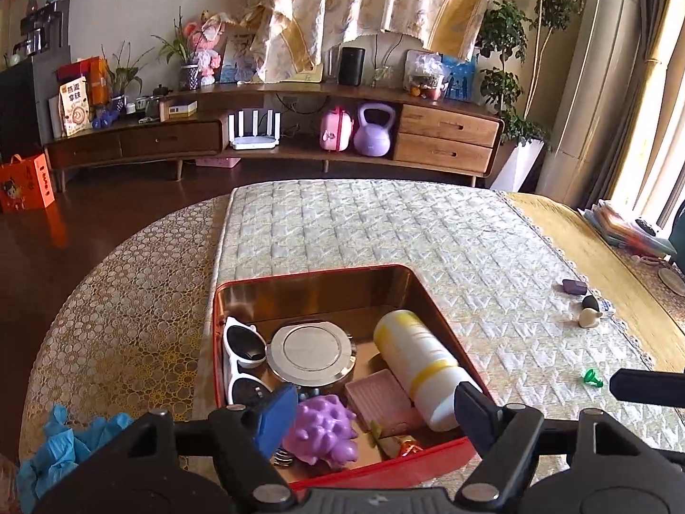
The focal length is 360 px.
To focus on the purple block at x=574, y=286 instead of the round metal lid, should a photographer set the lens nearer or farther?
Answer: farther
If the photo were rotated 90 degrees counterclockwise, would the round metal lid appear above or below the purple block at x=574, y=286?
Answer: below
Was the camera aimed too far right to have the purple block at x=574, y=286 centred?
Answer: no
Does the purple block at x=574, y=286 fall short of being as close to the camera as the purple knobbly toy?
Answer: yes
